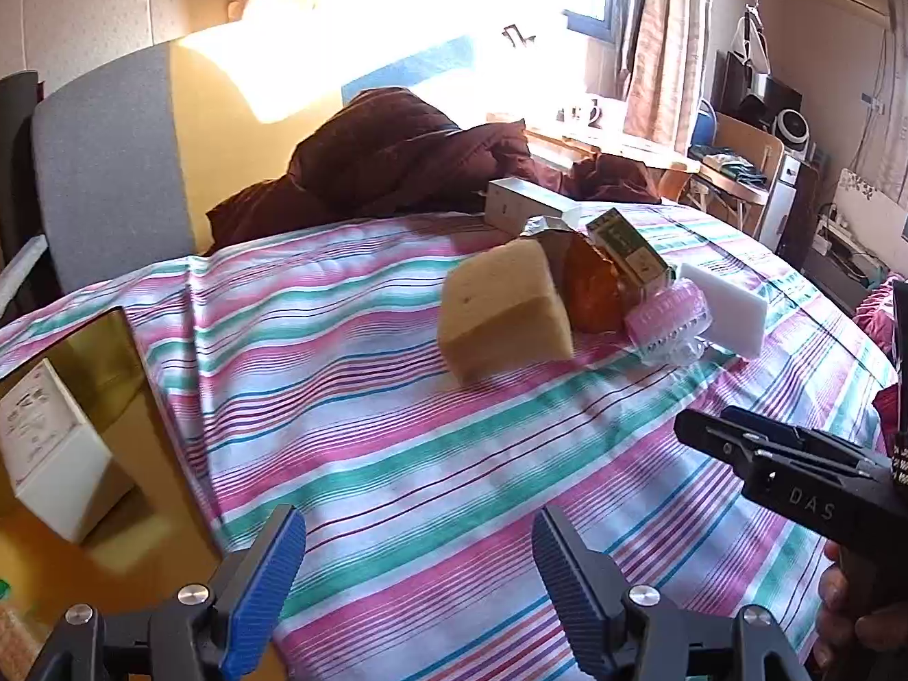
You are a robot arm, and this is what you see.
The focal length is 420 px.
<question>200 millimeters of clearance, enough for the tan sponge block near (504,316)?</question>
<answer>yep</answer>
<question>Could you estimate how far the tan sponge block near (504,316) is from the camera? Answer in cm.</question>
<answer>about 21.4 centimeters</answer>
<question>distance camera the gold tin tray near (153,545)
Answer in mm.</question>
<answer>about 162 millimeters</answer>
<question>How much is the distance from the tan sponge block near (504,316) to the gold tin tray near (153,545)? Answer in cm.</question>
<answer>about 21.0 centimeters</answer>
